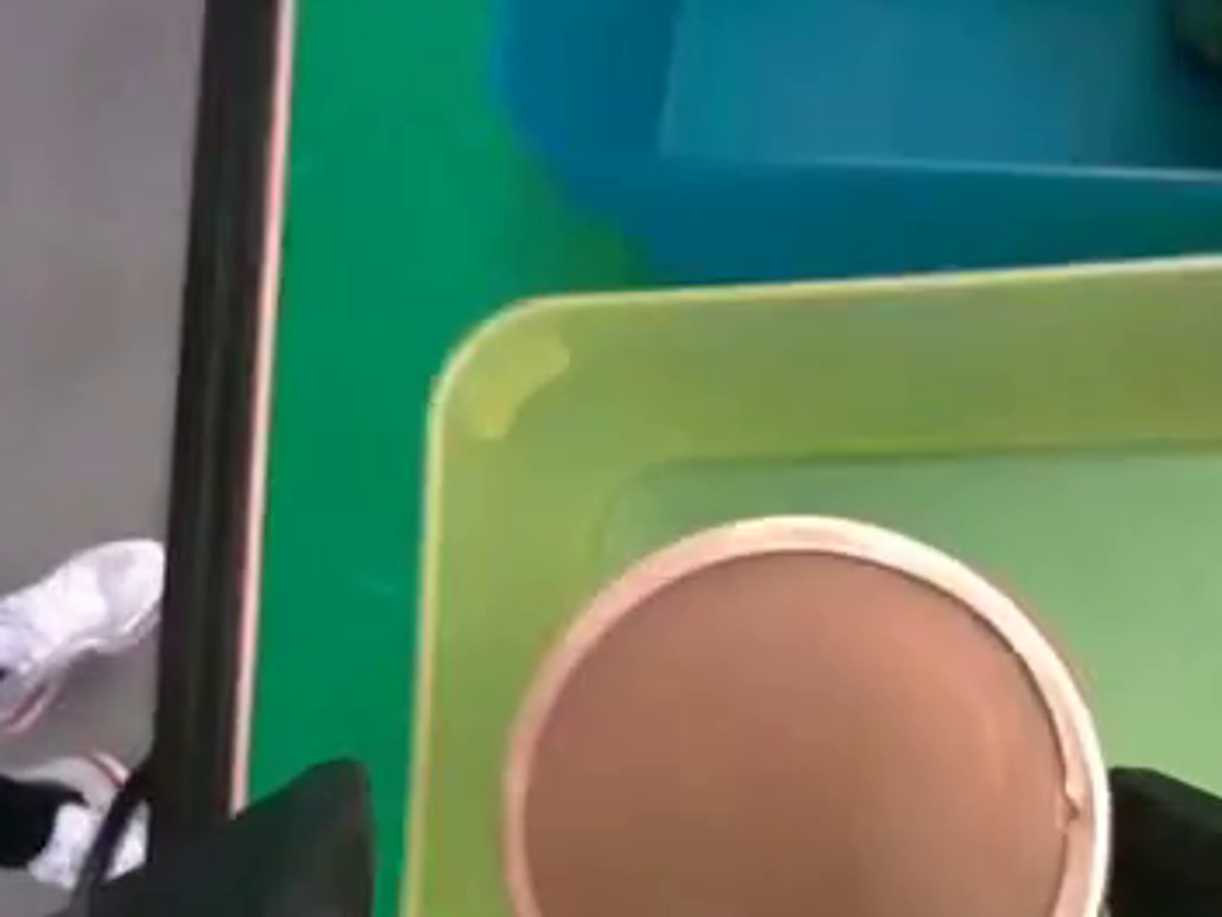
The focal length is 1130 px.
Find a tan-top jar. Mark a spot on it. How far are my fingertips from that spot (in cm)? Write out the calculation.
Where the fingertips would meet: pixel (743, 812), depth ~ 10.9 cm
Tan-top jar: pixel (796, 821), depth ~ 9.4 cm
Forward = object depth - fingertip depth = 9.4 - 10.9 = -1.5 cm
Right of the fingertips ~ 0.3 cm
Down from the fingertips ~ -0.2 cm
Distance = sqrt(forward**2 + right**2 + down**2) = sqrt((-1.5)**2 + 0.3**2 + (-0.2)**2) = 1.5 cm
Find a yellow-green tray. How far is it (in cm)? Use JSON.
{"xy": [525, 404], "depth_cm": 18.9}
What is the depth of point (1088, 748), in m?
0.089
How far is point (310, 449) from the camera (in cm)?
25.3
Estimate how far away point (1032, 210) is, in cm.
16.3
